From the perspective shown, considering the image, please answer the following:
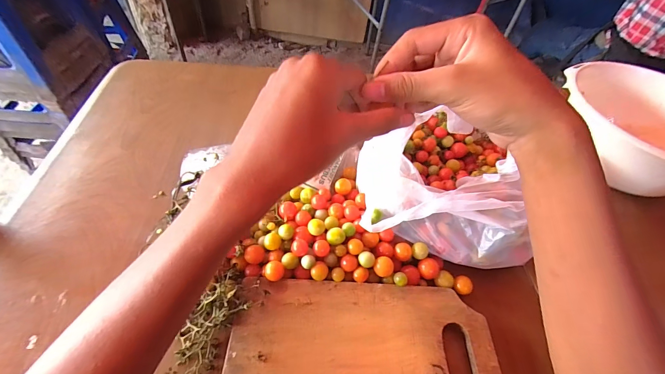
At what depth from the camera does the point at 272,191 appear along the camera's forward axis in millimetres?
180

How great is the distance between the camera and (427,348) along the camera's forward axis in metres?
0.288

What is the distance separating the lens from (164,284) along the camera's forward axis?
176 mm

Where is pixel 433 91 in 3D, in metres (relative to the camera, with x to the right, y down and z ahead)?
(0.068, -0.065, 0.208)

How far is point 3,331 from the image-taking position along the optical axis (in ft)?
0.921

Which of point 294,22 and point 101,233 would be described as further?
point 294,22

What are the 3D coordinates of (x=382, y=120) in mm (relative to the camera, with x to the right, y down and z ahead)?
(35, -46, 214)

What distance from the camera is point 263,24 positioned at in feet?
7.193

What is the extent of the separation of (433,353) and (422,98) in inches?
9.07

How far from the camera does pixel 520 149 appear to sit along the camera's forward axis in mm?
217

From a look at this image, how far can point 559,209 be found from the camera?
0.690ft

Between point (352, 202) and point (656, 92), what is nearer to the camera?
point (352, 202)

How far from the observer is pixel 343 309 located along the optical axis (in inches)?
11.98

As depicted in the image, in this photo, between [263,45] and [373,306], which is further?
[263,45]

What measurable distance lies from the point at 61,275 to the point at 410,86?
1.260 feet

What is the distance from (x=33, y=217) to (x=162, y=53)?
1941 millimetres

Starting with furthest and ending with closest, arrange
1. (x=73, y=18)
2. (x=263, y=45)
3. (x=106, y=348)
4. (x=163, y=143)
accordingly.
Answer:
(x=263, y=45)
(x=73, y=18)
(x=163, y=143)
(x=106, y=348)

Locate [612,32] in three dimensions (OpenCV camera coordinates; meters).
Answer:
(1.162, -0.641, 1.277)

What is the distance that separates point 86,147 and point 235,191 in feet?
1.258

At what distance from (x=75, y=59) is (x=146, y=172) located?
961mm

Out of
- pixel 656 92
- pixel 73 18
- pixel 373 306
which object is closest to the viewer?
pixel 373 306

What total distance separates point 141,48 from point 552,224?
1.874m

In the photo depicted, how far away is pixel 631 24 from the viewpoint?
1.212 m
